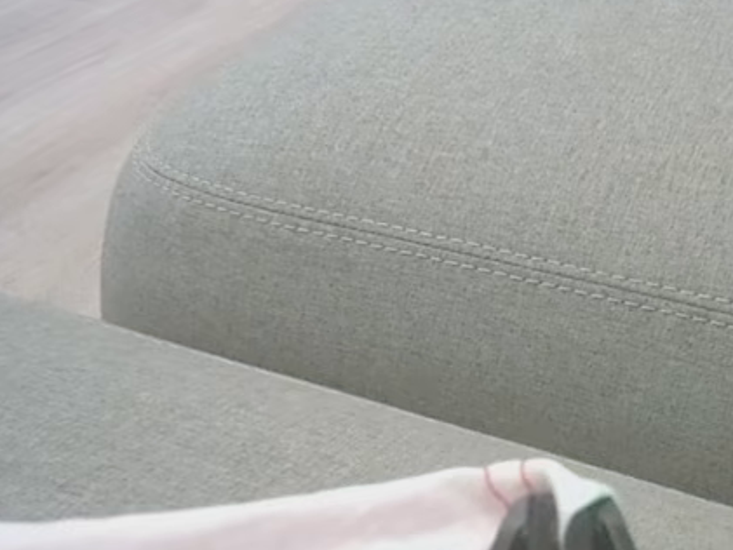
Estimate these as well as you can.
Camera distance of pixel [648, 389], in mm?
It's 303 millimetres away.

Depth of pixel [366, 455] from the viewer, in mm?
Estimated at 205 millimetres.

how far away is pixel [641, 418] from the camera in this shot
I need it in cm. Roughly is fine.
That's 30 centimetres.

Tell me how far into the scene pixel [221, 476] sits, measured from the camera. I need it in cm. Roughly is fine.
Looks like 20 centimetres.

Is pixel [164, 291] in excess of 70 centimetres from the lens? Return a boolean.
false

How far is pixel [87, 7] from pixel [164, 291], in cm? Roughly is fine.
roughly 138 centimetres

